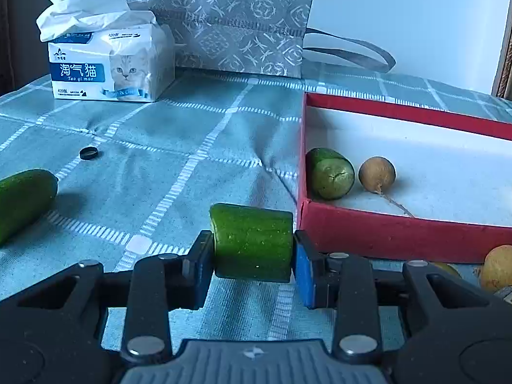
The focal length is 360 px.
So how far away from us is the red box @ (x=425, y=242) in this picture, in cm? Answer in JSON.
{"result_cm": 18.5}
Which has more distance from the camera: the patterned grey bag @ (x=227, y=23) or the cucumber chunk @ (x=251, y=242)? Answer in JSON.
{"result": "patterned grey bag"}
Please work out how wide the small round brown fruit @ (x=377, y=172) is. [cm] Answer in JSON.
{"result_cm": 2.7}
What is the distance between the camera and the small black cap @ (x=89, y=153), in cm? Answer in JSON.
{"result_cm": 27.5}
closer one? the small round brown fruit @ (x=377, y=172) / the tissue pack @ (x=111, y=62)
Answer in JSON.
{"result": "small round brown fruit"}
